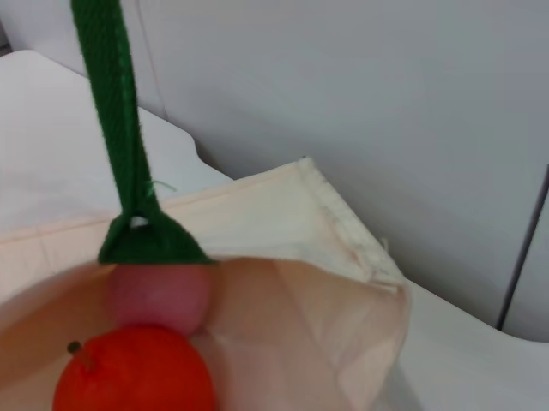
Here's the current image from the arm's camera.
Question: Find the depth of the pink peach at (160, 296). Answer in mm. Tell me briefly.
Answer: About 339mm from the camera.

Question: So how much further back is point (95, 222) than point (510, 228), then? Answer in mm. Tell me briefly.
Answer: It's 108mm deeper.

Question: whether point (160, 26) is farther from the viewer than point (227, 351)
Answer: Yes.

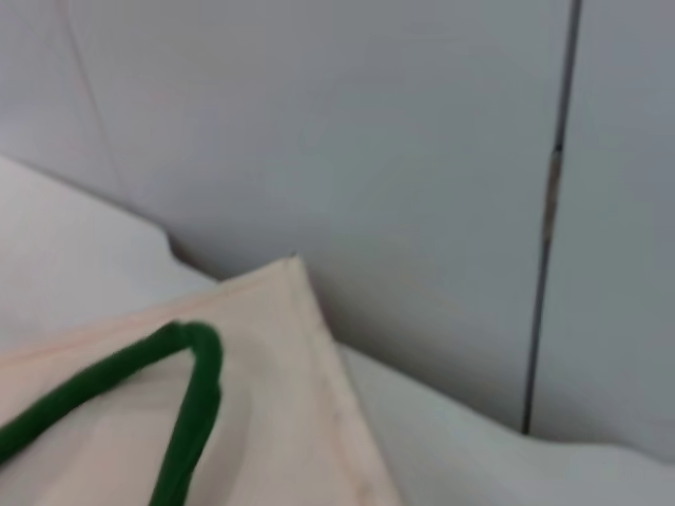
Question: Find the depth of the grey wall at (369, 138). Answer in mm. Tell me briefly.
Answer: About 348mm from the camera.

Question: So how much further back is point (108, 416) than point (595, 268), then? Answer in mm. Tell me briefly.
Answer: It's 72mm deeper.

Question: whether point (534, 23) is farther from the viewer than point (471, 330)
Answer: No.

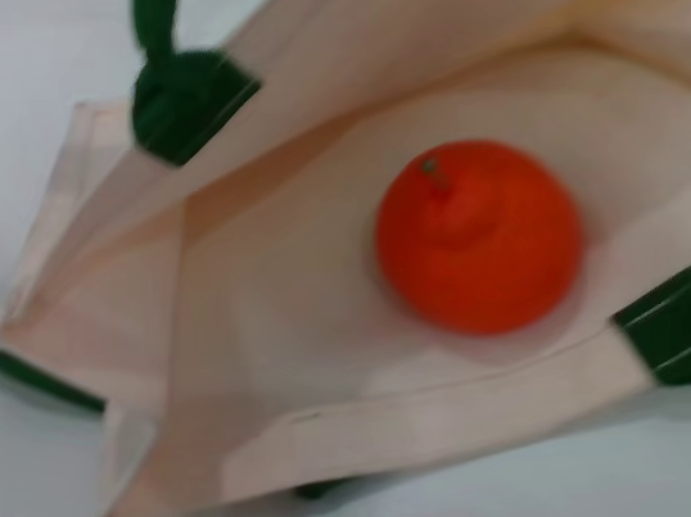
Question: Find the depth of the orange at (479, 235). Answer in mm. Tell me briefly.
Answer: About 302mm from the camera.

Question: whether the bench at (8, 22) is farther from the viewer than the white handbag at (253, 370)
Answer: Yes.

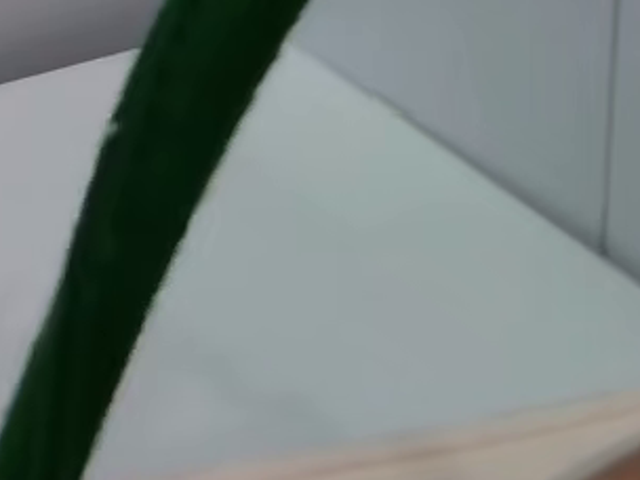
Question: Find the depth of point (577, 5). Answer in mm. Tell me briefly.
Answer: About 506mm from the camera.

